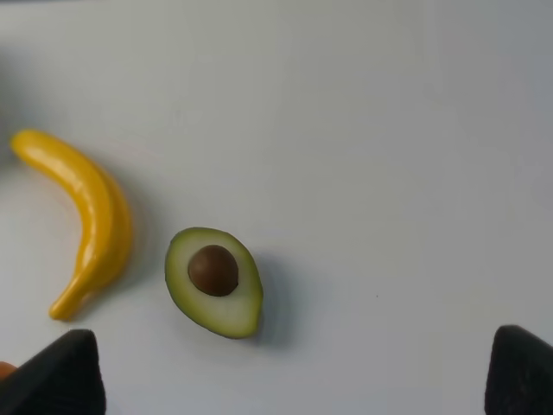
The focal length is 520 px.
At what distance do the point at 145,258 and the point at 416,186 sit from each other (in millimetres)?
229

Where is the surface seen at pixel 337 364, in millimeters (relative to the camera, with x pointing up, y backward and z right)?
(-109, -368, 41)

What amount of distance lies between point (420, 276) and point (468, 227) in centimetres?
6.0

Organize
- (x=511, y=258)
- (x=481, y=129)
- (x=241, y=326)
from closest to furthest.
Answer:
(x=241, y=326) → (x=511, y=258) → (x=481, y=129)

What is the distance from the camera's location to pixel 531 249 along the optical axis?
41.1 centimetres

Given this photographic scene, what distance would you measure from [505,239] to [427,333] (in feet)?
0.340

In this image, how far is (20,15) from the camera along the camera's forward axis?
55.9cm

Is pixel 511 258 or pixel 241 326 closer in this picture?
pixel 241 326

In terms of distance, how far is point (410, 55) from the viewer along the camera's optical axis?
1.713ft

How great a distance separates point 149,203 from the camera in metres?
0.436

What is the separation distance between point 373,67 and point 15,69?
1.140 feet

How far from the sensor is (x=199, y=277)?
35.3cm

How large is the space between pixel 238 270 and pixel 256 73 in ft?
0.744

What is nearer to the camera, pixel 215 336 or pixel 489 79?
pixel 215 336

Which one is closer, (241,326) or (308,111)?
(241,326)

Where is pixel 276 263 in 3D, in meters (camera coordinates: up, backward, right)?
(-0.042, -0.408, -0.001)

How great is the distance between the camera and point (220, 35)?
21.26 inches

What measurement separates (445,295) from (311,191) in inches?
5.24

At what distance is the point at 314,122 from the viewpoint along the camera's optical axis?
0.479m

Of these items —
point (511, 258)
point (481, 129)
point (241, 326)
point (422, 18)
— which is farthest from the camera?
point (422, 18)

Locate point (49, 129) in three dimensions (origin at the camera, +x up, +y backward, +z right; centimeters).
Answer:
(7.1, -47.7, -20.5)

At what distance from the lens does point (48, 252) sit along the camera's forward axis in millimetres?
414

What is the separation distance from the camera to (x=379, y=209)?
0.431 meters
